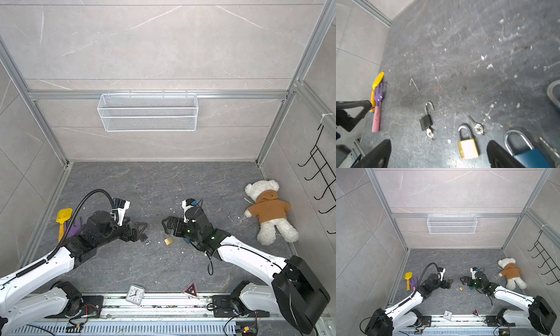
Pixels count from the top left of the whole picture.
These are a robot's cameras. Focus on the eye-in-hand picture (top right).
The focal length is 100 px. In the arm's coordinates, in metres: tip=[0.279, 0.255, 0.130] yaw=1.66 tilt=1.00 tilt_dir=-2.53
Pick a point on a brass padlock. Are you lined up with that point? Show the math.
Brass padlock: pixel (467, 147)
Spot straight below the gripper: (477, 135)
Error right in the picture: about -0.019 m
Error up in the picture: about -0.018 m
Picture right, in the arm's axes = (cos(yaw), sin(yaw)) = (cos(1.66), sin(1.66)) = (-0.089, 0.996)
Picture up, in the arm's axes = (-sin(yaw), cos(yaw)) = (-0.996, -0.089)
Move = error right * picture right + error up * picture up = -0.019 * (-0.089, 0.996) + (-0.018) * (-0.996, -0.089) = (0.020, -0.017) m
Target = tip + move = (0.279, 0.255) + (0.020, -0.017) = (0.299, 0.238) m
Length of the move = sqrt(0.020^2 + (-0.017)^2) = 0.026 m
Lined up (within 0.02 m)? 0.026 >= 0.02, so no
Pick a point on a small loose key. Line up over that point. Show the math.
Small loose key: pixel (476, 127)
Spot straight below the gripper: (477, 135)
Error right in the picture: about 0.000 m
Error up in the picture: about 0.013 m
Picture right, in the arm's axes = (cos(yaw), sin(yaw)) = (cos(1.66), sin(1.66)) = (-0.089, 0.996)
Picture up, in the arm's axes = (-sin(yaw), cos(yaw)) = (-0.996, -0.089)
Move = error right * picture right + error up * picture up = 0.000 * (-0.089, 0.996) + 0.013 * (-0.996, -0.089) = (-0.013, -0.001) m
Target = tip + move = (0.279, 0.255) + (-0.013, -0.001) = (0.266, 0.254) m
Length of the move = sqrt((-0.013)^2 + (-0.001)^2) = 0.013 m
Lined up before the move (within 0.02 m)? 0.013 < 0.02, so yes
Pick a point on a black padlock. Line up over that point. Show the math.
Black padlock: pixel (426, 121)
Spot straight below the gripper: (477, 135)
Error right in the picture: about -0.123 m
Error up in the picture: about 0.026 m
Picture right, in the arm's axes = (cos(yaw), sin(yaw)) = (cos(1.66), sin(1.66)) = (-0.089, 0.996)
Picture up, in the arm's axes = (-sin(yaw), cos(yaw)) = (-0.996, -0.089)
Move = error right * picture right + error up * picture up = -0.123 * (-0.089, 0.996) + 0.026 * (-0.996, -0.089) = (-0.015, -0.125) m
Target = tip + move = (0.279, 0.255) + (-0.015, -0.125) = (0.264, 0.130) m
Length of the move = sqrt((-0.015)^2 + (-0.125)^2) = 0.126 m
Lined up before the move (within 0.02 m)? 0.126 >= 0.02, so no
